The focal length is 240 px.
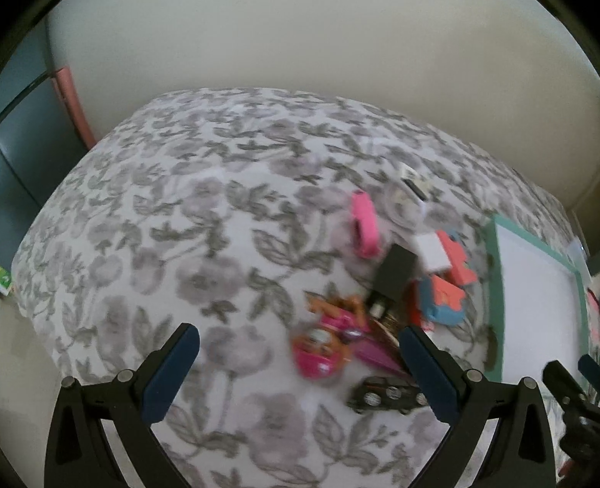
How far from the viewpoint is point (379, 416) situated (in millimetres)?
157

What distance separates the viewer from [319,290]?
0.733 ft

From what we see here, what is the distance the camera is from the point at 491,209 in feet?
0.954

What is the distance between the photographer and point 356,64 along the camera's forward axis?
16.39 inches

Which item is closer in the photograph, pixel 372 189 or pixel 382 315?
pixel 382 315

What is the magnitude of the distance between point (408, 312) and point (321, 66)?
54.6cm

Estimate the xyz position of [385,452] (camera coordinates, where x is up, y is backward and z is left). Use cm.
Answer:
(-18.1, -13.6, -7.7)

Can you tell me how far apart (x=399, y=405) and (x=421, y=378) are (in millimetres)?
97

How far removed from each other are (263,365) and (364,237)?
0.147 meters

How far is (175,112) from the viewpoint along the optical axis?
45.5cm

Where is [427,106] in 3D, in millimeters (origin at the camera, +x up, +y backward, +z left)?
(327, -425, -296)

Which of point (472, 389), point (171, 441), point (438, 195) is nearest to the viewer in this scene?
point (472, 389)

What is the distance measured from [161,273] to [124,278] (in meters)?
0.058

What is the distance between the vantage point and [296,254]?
0.244 meters

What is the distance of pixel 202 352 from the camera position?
0.186 meters

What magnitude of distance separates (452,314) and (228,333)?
0.207 m

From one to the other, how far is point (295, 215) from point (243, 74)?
1.663ft

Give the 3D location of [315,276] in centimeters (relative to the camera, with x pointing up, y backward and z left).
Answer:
(-3.2, -23.2, -1.6)

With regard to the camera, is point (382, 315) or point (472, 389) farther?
point (382, 315)

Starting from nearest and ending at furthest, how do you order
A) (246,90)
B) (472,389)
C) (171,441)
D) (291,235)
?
(472,389) → (171,441) → (291,235) → (246,90)

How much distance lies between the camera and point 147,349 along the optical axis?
182mm

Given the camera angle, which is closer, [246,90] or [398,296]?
[398,296]

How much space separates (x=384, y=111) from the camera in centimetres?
43.6
